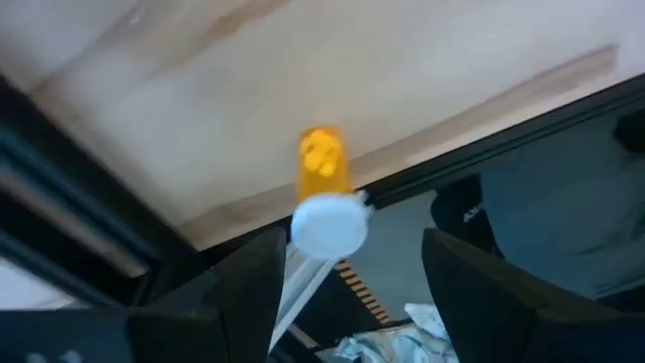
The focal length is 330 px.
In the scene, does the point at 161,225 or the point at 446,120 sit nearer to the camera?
the point at 446,120

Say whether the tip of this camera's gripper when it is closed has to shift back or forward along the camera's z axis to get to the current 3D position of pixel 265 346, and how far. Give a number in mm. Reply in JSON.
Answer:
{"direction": "back", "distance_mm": 26}

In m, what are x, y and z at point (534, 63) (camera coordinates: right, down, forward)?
(0.095, -0.055, 0.146)

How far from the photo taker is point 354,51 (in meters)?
0.14

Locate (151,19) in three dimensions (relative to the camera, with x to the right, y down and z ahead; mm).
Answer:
(-67, -64, 125)

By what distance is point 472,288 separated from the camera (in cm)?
7.6

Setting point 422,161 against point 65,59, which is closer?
point 65,59

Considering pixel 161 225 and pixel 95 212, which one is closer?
pixel 95 212

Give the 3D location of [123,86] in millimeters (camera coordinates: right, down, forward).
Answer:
(-87, -43, 140)

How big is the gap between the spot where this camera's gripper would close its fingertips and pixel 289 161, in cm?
7.5

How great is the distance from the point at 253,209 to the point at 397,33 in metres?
0.12

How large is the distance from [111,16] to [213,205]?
10.0 centimetres

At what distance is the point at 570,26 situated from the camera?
5.39 inches

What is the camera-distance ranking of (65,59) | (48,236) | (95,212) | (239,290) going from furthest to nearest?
1. (48,236)
2. (95,212)
3. (65,59)
4. (239,290)

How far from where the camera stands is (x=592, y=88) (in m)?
0.15

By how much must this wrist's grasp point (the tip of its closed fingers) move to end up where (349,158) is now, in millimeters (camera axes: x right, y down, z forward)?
(2, -33, 63)

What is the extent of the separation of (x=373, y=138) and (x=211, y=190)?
9.2 centimetres

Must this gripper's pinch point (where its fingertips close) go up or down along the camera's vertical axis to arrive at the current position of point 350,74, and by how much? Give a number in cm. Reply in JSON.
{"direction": "up", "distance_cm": 6.8}

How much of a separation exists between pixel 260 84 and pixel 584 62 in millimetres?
147

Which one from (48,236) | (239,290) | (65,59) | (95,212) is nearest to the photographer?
(239,290)

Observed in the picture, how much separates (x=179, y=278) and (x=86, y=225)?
0.06 meters

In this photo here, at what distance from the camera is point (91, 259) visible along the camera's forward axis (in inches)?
7.72

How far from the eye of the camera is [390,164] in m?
0.18

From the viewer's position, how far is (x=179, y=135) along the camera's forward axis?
157mm

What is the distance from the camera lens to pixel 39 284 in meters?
0.22

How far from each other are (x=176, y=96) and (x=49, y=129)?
5.9 centimetres

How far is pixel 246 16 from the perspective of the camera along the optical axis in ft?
0.41
